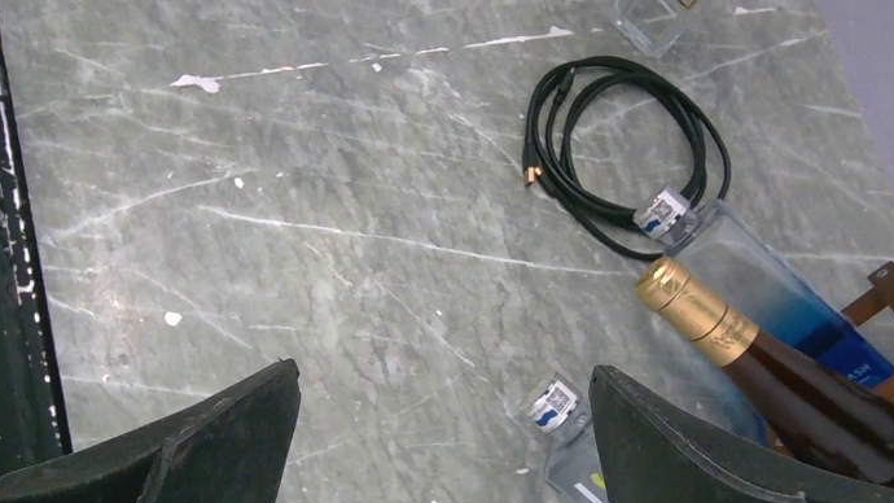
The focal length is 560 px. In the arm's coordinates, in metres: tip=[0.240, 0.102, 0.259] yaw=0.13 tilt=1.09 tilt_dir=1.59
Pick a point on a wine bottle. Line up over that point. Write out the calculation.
Wine bottle: at (842, 428)
Where the gripper would land: (382, 409)
Offset right in the image ≈ 0.228 m
Offset up in the image ≈ -0.014 m
Image right, in the arm's axes = (cos(yaw), sin(yaw)) = (cos(0.13), sin(0.13)) = (0.992, 0.130)
Image up, in the arm's axes = (-sin(yaw), cos(yaw)) = (-0.130, 0.992)
Move = offset right × image right + offset up × image up = 0.228 × (0.992, 0.130) + (-0.014) × (-0.130, 0.992) = (0.228, 0.016) m
Target = tip + move = (0.240, 0.102) + (0.228, 0.016) = (0.468, 0.118) m
Length of the move = √(0.228² + 0.016²) = 0.229 m
Lined up to begin with (within 0.02 m)? 0.229 ≥ 0.02, so no
